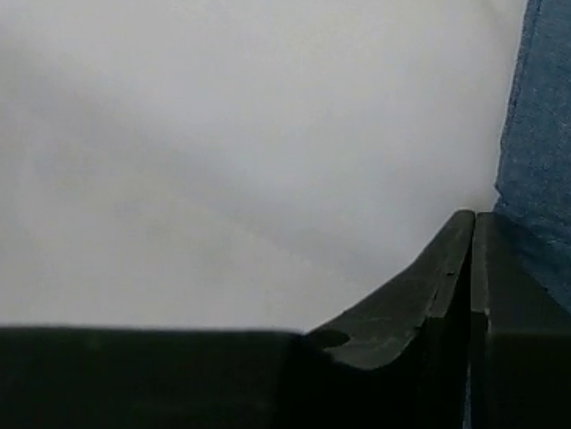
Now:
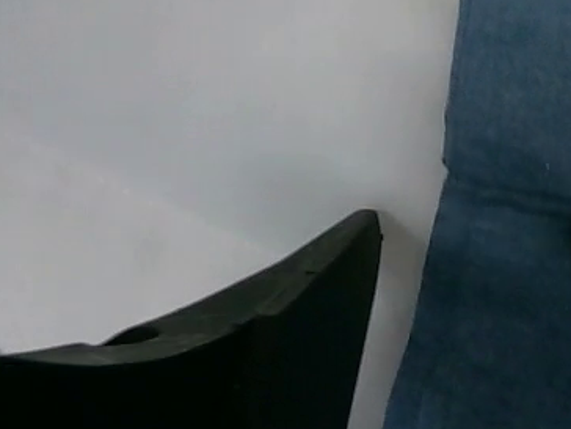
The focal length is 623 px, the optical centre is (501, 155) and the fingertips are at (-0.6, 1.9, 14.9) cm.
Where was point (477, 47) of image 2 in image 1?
[537, 74]
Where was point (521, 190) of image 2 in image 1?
out of view
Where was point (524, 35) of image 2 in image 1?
out of view
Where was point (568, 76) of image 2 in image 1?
out of view
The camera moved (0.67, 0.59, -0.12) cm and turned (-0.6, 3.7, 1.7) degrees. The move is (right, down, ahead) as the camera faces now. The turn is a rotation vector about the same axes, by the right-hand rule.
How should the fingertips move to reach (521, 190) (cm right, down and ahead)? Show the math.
In image 1: out of view, so can't triangulate
Estimated depth ≈ 14.7 cm
Right of the camera = (x - centre x) × depth / focal length = (521 - 501) × 14.7 / 623 = 0.5 cm
Down from the camera = (y - centre y) × depth / focal length = (190 - 155) × 14.7 / 623 = 0.8 cm
From the fingertips = (right, down, depth) - fingertips = (0.5, 0.8, 14.7) - (-0.6, 1.9, 14.9) = (1.1, -1.1, -0.2) cm
Is that point where the fingertips would close? maybe
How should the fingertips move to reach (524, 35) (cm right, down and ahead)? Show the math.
In image 1: out of view, so can't triangulate
Estimated depth ≈ 15.1 cm
Right of the camera = (x - centre x) × depth / focal length = (524 - 501) × 15.1 / 623 = 0.6 cm
Down from the camera = (y - centre y) × depth / focal length = (35 - 155) × 15.1 / 623 = -2.9 cm
From the fingertips = (right, down, depth) - fingertips = (0.6, -2.9, 15.1) - (-0.6, 1.9, 14.9) = (1.2, -4.8, 0.2) cm
Is that point where the fingertips would close? no
